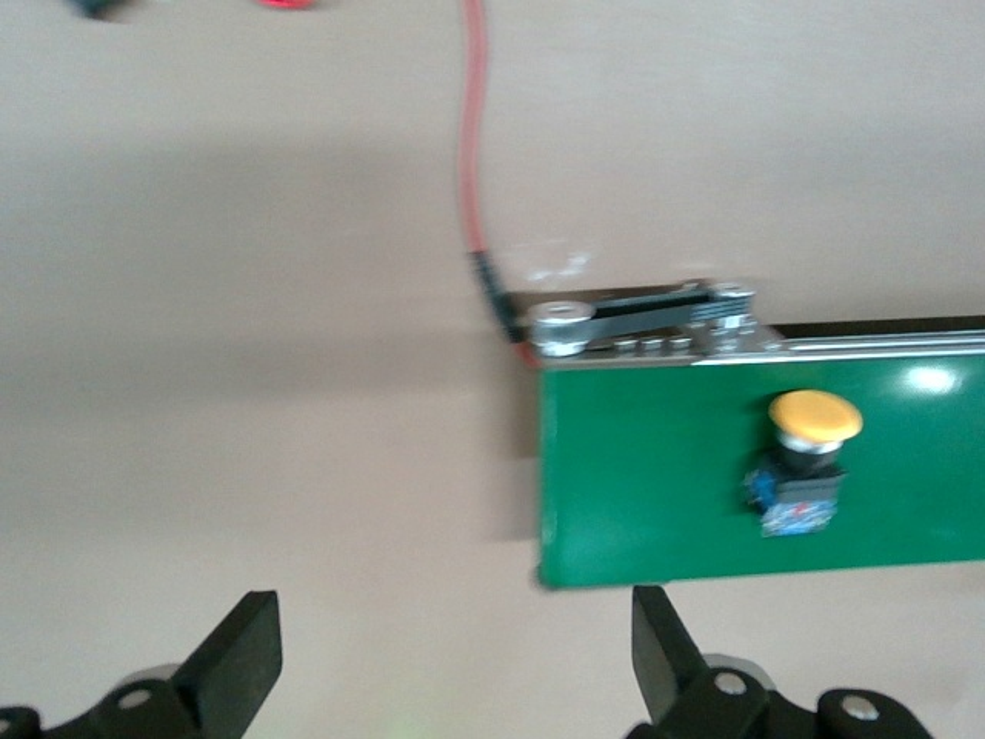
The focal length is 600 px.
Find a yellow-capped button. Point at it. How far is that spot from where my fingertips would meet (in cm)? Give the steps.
Where the fingertips would meet: at (459, 601), depth ≈ 16.4 cm
Yellow-capped button: at (819, 416), depth ≈ 31.0 cm
Ahead = object depth - fingertip depth = 31.0 - 16.4 = 14.6 cm
Right of the fingertips ≈ 17.9 cm
Down from the fingertips ≈ -4.1 cm
Total distance = √(ahead² + right² + down²) = √(14.6² + 17.9² + (-4.1)²) = 23.5 cm
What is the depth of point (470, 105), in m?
0.309
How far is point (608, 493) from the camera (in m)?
0.338
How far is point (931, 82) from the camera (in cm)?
31.9
